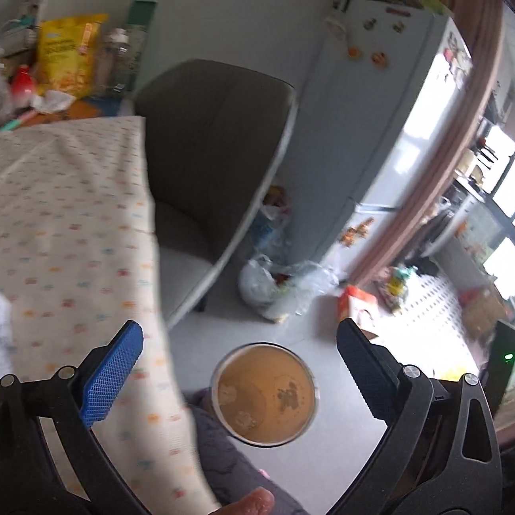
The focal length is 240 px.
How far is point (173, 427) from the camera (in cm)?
13.0
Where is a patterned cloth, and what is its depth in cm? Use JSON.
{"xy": [43, 213], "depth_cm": 20.3}
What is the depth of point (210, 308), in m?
1.029
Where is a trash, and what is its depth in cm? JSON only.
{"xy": [279, 292], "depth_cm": 99.3}
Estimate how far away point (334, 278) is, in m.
0.868
